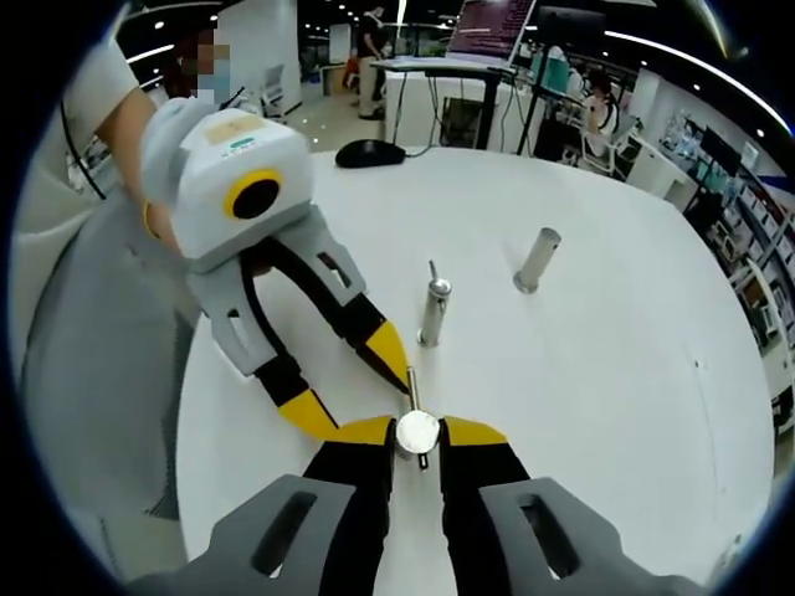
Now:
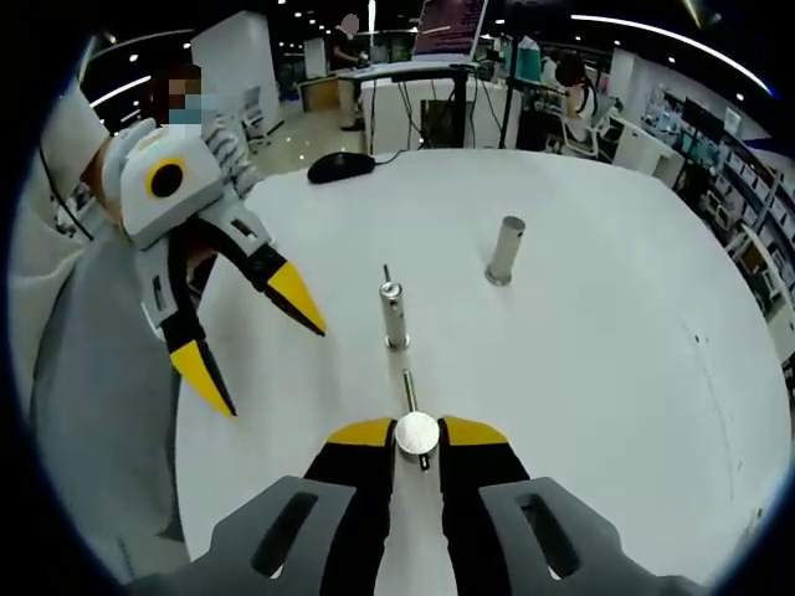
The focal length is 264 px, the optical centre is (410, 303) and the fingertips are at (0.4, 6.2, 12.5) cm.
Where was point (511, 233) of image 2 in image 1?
[547, 244]
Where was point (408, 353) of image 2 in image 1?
[437, 349]
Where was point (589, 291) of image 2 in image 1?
[606, 308]
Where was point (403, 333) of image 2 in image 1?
[436, 330]
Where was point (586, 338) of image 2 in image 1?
[601, 352]
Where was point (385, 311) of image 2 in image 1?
[428, 308]
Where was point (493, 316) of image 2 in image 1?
[518, 321]
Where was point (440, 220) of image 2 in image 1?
[471, 221]
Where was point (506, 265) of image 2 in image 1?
[535, 273]
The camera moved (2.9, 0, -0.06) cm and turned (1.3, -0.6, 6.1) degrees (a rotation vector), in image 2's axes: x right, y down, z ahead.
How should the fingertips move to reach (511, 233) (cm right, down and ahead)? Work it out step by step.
Match in image 1: (547, 244)
Lens distortion: too large to triangulate
Depth ≈ 19.3 cm
Right of the camera ≈ 8.0 cm
Down from the camera ≈ -5.5 cm
From the fingertips = (right, down, depth) - fingertips = (8.0, -5.5, 19.3) - (0.4, 6.2, 12.5) = (7.6, -11.7, 6.8) cm
Between the fingers? no
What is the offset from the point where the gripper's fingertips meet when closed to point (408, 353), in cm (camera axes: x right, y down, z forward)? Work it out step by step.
Match in image 1: (437, 349)
Lens distortion: small
Without the rotation = (437, 349) rotated by (-1.3, 0.6, -6.1) degrees = (445, 352)
Disparity in x = 445 - 408 = 37 px
Pixels from centre = 445 - 410 = 35 px
Depth = (focal length * move right - pixels from centre * move ahead) / disparity = (264 * 2.9 - 35 * (-0.06)) / 37 = (765.6 - (-2.1)) / 37 = 767.7 / 37 = 20.7 cm
Right of the camera = (x - centre x) * depth / focal length = (408 - 410) * 20.7 / 264 = -0.2 cm
Down from the camera = (y - centre y) * depth / focal length = (353 - 303) * 20.7 / 264 = 3.9 cm
From the fingertips = (right, down, depth) - fingertips = (-0.2, 3.9, 20.7) - (0.4, 6.2, 12.5) = (-0.6, -2.3, 8.2) cm
Between the fingers? no
